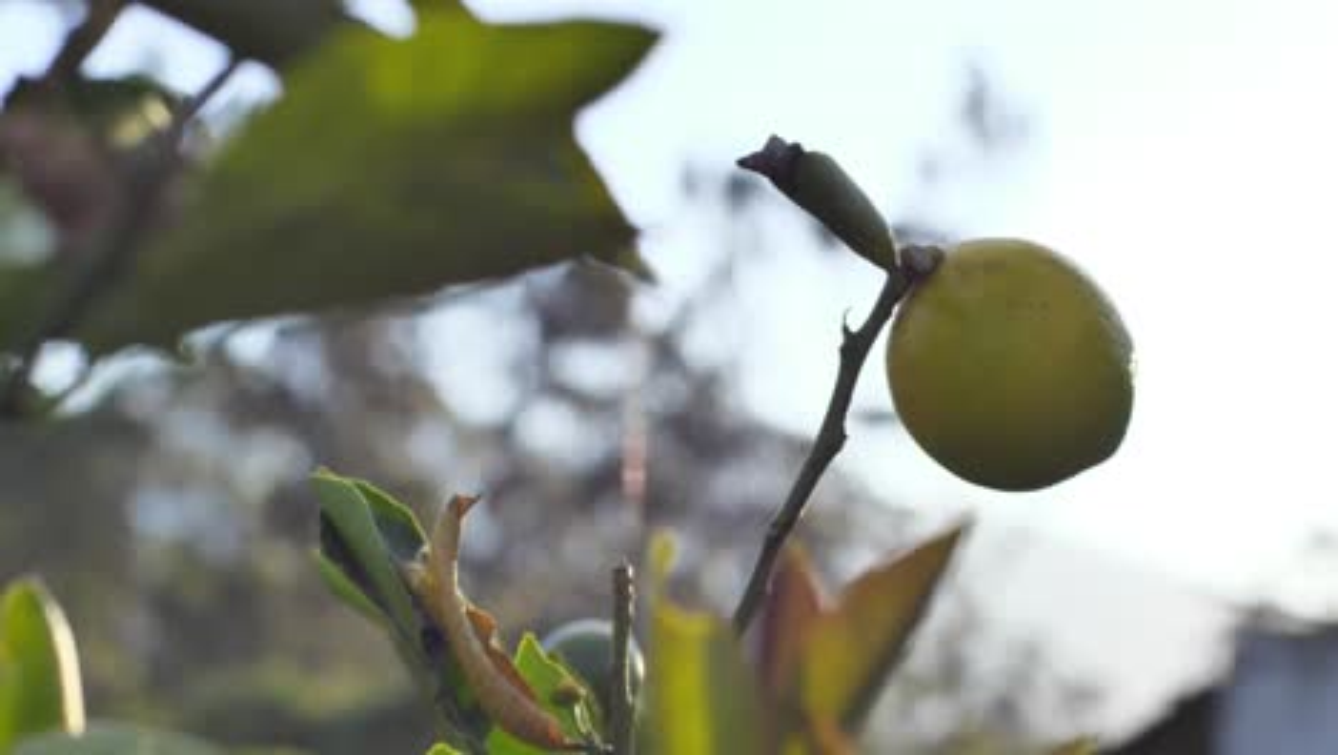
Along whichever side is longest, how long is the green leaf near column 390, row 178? About 9.0 centimetres.
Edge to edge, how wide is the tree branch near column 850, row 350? About 0.4 centimetres.
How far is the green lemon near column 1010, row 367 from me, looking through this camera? About 65.1 centimetres.
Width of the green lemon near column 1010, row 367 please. About 4.9 centimetres.
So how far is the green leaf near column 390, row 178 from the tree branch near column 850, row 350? About 19.7 centimetres.
